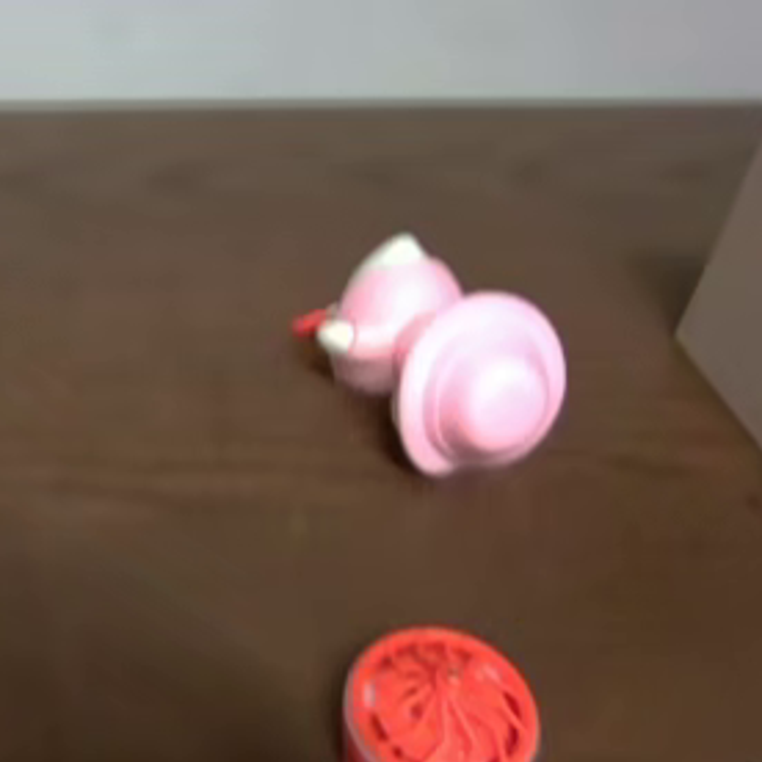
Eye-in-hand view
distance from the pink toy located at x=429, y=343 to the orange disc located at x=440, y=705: 12.7 cm
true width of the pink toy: 5.4 cm
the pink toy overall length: 9.6 cm
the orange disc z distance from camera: 24.0 cm
